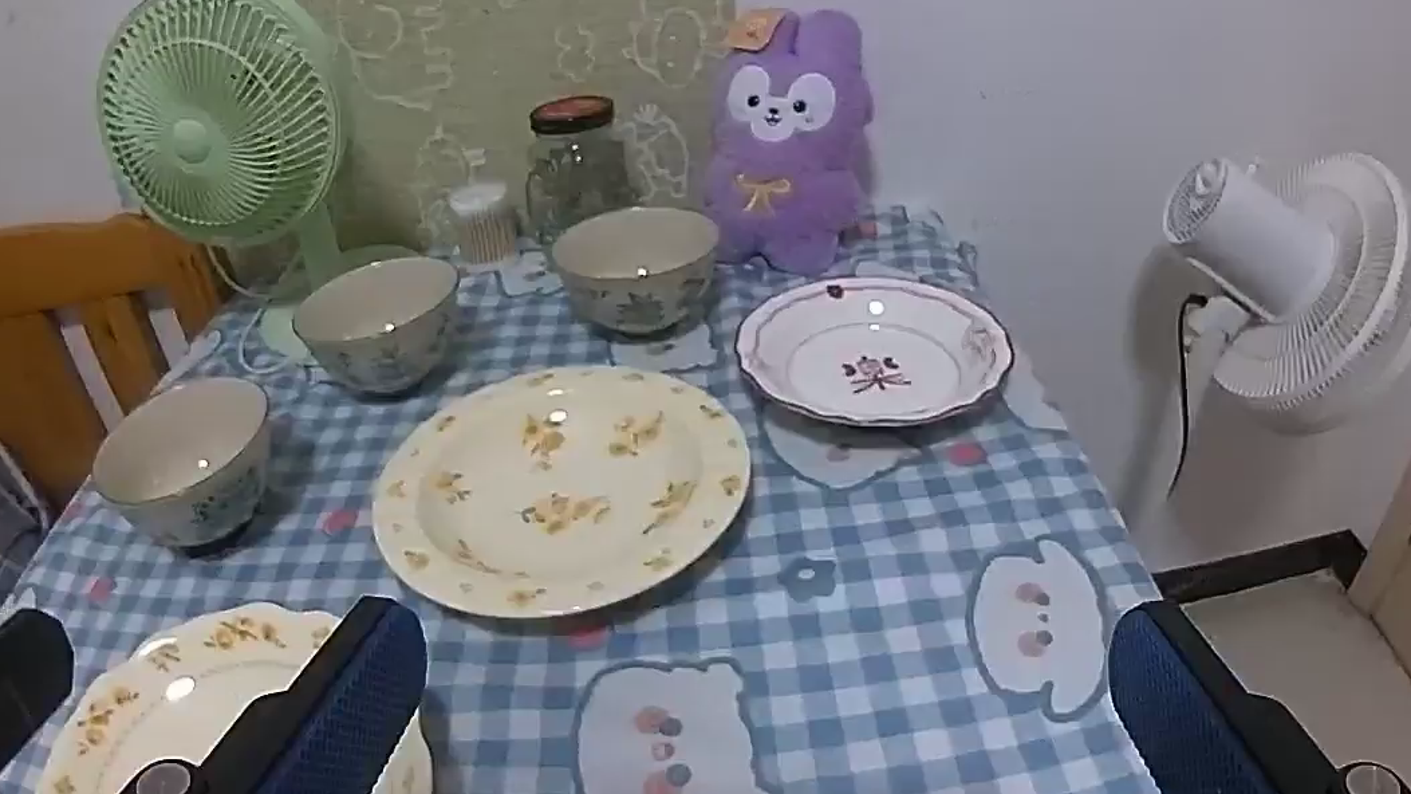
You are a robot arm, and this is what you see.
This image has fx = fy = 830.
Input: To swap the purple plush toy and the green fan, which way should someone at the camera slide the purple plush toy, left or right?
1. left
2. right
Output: 1. left
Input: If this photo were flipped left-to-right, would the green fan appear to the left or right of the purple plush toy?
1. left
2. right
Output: 2. right
